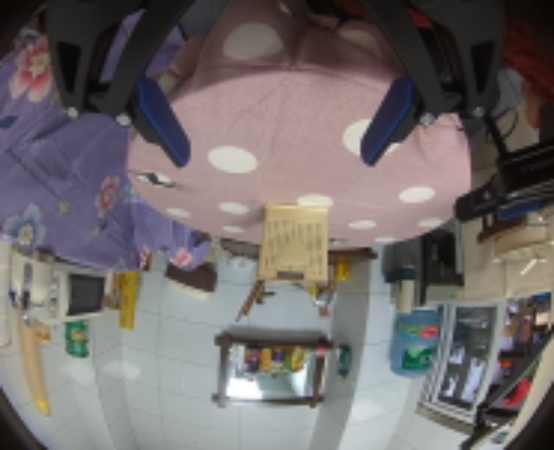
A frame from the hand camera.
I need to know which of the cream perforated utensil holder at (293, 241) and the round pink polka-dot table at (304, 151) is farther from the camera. the cream perforated utensil holder
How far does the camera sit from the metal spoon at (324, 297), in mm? 400mm
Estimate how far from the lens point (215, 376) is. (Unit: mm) 1123mm
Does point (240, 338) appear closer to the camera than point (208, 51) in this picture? no
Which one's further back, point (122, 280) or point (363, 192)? point (122, 280)
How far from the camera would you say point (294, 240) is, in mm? 417mm
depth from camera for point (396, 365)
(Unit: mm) 853mm
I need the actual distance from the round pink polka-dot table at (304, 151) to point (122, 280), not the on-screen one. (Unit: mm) 1234mm
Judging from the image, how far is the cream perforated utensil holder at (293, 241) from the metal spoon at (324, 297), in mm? 128mm
